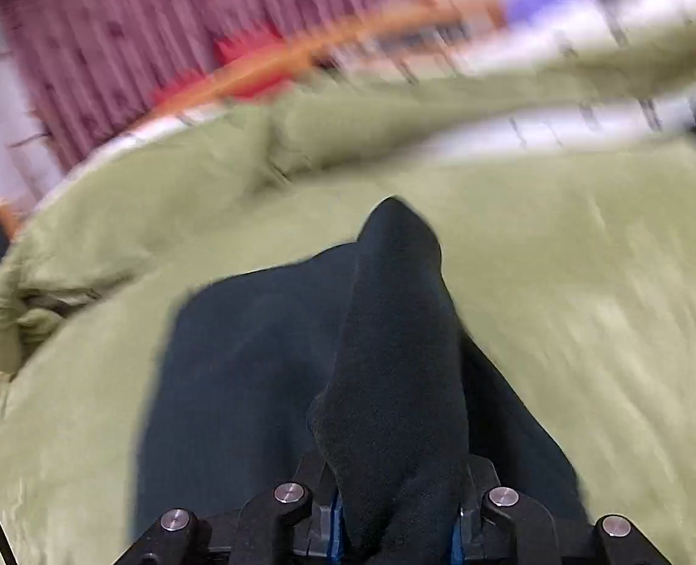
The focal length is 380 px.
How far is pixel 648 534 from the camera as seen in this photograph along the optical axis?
110 millimetres

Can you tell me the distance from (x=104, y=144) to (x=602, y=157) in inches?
103.66

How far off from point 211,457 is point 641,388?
0.26 metres

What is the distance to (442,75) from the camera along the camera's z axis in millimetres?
565

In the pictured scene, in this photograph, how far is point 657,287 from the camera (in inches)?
8.47

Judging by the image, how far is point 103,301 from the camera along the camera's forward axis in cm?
66.4

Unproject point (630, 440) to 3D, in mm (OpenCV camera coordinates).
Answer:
(155, 84, 151)

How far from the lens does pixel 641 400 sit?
0.16 metres

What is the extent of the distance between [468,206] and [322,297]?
20.2cm

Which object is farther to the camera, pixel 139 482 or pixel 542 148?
pixel 542 148

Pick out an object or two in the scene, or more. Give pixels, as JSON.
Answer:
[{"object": "dark garment", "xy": [390, 376]}]

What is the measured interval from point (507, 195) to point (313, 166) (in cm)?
36.6

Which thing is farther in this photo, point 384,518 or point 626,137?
point 626,137

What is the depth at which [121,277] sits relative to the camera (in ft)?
2.20

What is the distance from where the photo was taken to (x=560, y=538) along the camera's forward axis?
56mm

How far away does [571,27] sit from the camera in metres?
0.47

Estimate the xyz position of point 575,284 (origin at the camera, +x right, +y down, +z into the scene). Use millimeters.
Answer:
(173, -3, 252)

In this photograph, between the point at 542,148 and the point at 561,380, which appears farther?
the point at 542,148
